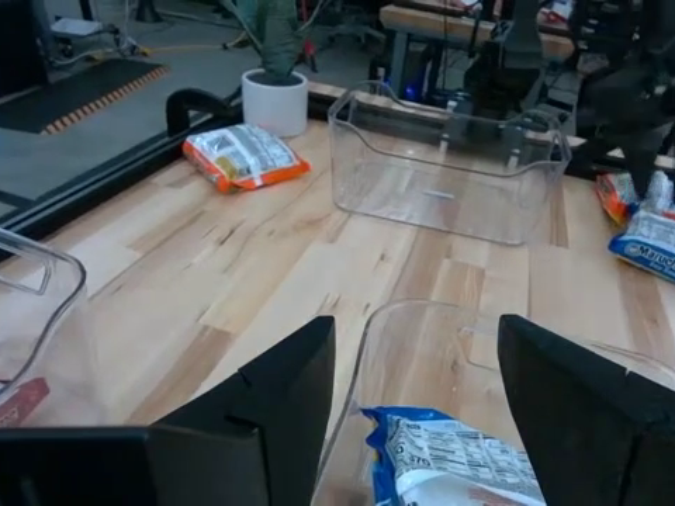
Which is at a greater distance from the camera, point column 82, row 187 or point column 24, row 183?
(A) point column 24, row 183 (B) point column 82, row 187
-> (A)
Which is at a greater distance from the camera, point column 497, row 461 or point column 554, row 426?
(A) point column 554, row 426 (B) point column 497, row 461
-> (B)
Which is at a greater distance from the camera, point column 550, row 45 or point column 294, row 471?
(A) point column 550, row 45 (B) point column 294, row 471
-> (A)
